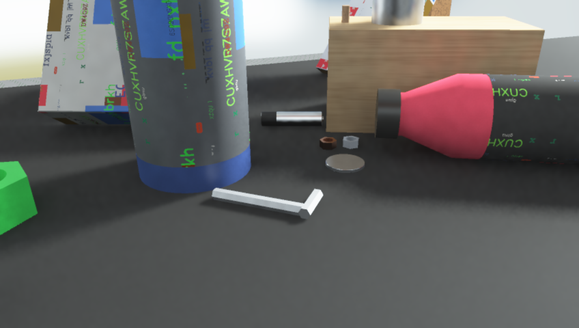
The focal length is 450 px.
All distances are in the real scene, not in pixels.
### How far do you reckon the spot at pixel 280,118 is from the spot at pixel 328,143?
~2 inches

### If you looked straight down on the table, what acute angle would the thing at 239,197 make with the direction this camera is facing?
~69°

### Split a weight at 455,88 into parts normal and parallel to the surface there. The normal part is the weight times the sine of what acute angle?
~54°

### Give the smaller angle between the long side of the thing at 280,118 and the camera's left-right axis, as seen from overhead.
~2°

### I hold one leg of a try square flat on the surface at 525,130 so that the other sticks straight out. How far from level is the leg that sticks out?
~3°

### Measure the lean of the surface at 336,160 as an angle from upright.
~90°

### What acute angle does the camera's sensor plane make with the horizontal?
~65°

